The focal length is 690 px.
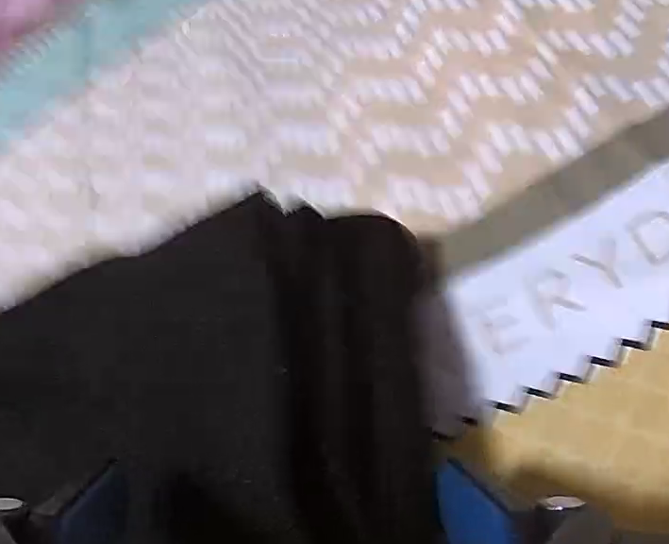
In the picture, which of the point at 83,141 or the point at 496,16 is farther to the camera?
the point at 83,141

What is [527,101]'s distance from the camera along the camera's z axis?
0.835 feet

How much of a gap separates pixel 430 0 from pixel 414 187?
11.3 cm

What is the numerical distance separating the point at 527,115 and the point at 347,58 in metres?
0.11

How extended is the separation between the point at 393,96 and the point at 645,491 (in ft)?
0.62

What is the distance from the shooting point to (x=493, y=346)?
0.21 metres

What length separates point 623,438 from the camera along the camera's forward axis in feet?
0.58

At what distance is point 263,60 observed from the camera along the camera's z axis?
36.0 cm

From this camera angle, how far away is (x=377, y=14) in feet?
1.09

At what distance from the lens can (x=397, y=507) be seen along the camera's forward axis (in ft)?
0.50

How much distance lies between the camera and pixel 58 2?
0.90m

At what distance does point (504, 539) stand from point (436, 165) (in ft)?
0.59

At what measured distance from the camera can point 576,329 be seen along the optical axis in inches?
7.87

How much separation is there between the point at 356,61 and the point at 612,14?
0.392 feet

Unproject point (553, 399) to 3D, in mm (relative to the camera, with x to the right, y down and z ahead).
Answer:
(62, 35, 193)

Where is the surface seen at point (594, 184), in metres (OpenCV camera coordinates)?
(0.085, -0.029, 0.221)

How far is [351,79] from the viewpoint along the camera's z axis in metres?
0.31

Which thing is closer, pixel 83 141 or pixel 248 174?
pixel 248 174

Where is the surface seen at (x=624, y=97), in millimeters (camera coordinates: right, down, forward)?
(103, -62, 233)

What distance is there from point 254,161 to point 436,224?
107 millimetres
